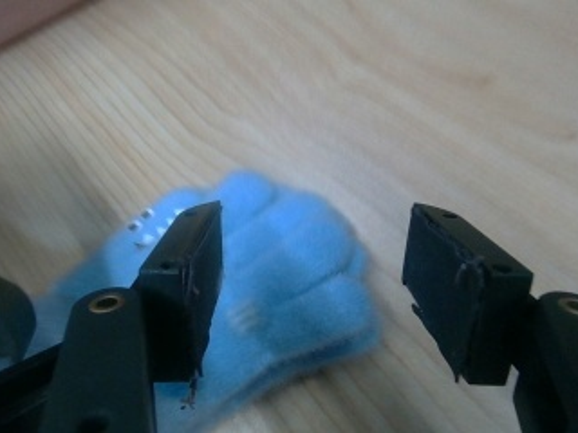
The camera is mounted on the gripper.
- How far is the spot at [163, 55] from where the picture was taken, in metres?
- Approximately 0.207 m
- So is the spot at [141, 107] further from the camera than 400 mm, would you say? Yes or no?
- No
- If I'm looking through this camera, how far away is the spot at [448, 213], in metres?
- Approximately 0.093 m
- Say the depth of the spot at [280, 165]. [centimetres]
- Approximately 17.0 cm
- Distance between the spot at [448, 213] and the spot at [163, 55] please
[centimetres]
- Approximately 17.7 cm
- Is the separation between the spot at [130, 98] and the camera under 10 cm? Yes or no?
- No
